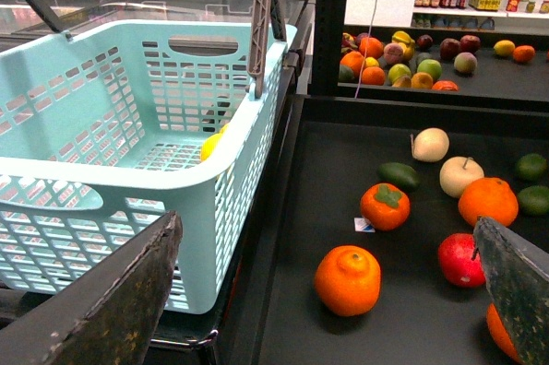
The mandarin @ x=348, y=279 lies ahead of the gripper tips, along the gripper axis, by 25 cm.
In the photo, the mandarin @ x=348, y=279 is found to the right of the gripper.
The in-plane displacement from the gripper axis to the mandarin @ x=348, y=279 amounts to 6 cm to the right and 32 cm down.
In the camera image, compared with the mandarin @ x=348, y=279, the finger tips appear higher.
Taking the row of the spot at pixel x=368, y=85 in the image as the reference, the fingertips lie below it.
